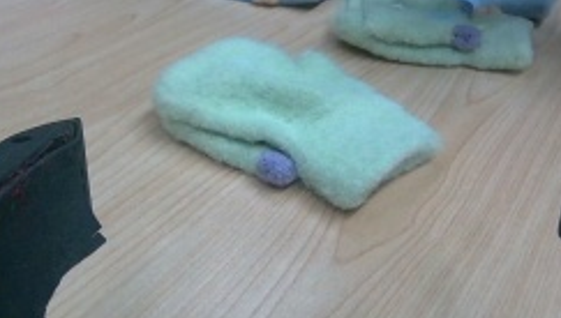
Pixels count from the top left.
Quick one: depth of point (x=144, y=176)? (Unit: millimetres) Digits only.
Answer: 203
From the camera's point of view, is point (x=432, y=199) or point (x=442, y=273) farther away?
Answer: point (x=432, y=199)
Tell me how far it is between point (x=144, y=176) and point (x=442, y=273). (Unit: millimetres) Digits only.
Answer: 118
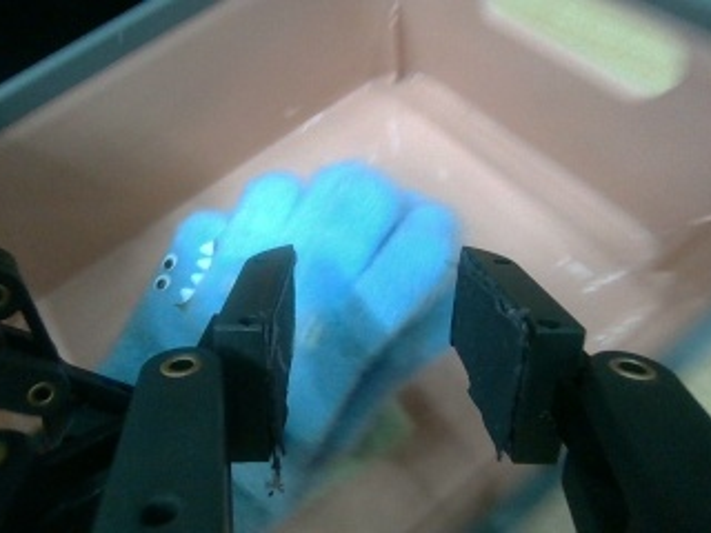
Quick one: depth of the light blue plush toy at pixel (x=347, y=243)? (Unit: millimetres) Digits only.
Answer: 134
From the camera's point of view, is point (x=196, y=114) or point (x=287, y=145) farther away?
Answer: point (x=287, y=145)
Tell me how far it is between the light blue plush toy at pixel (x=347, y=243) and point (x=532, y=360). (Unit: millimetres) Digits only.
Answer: 71
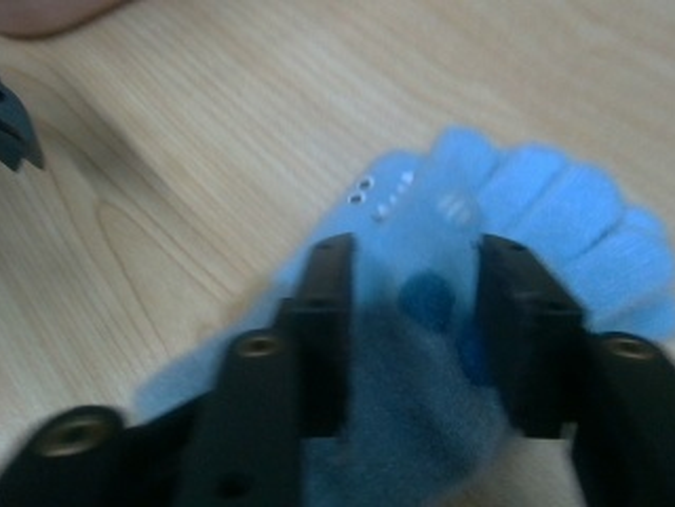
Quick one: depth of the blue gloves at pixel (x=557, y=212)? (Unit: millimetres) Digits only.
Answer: 115
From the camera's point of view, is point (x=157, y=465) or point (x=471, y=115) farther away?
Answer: point (x=471, y=115)
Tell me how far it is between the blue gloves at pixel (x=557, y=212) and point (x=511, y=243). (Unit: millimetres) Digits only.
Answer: 35
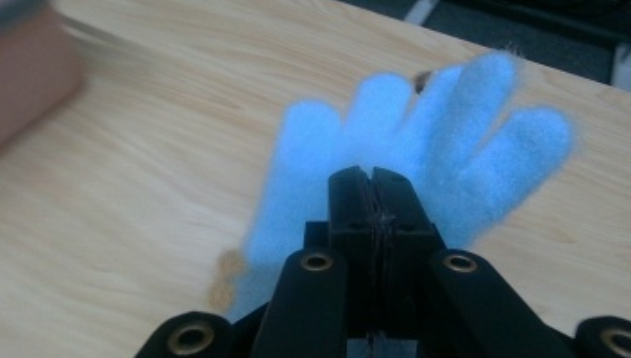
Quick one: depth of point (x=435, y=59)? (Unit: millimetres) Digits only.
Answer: 367
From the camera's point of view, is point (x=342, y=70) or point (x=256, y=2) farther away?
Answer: point (x=256, y=2)
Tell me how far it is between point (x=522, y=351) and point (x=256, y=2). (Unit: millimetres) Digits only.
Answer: 427
